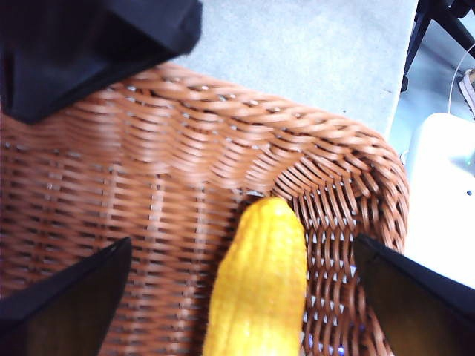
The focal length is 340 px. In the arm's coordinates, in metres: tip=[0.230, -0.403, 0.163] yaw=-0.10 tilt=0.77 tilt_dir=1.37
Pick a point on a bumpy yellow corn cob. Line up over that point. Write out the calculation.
Bumpy yellow corn cob: at (259, 285)
Spot straight below the gripper: (236, 261)
Offset right in the image: about 0.011 m
Offset up in the image: about -0.012 m
Image right, in the arm's axes = (cos(yaw), sin(yaw)) = (cos(-0.10), sin(-0.10)) = (0.995, -0.100)
Image up, in the arm's axes = (-sin(yaw), cos(yaw)) = (0.100, 0.995)
Move = offset right * image right + offset up * image up = 0.011 * (0.995, -0.100) + (-0.012) * (0.100, 0.995) = (0.010, -0.013) m
Target = tip + move = (0.230, -0.403) + (0.010, -0.013) = (0.240, -0.416) m
Length of the move = sqrt(0.010^2 + (-0.013)^2) = 0.016 m
Lined up before moving (within 0.02 m)? 0.016 < 0.02, so yes
